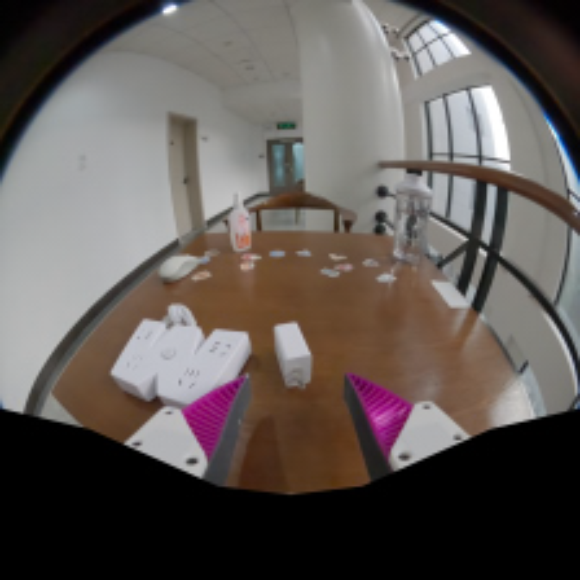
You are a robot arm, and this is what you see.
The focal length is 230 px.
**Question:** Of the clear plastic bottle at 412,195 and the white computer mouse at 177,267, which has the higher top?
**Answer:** the clear plastic bottle

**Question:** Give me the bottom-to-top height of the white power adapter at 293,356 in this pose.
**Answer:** about 4.8 centimeters

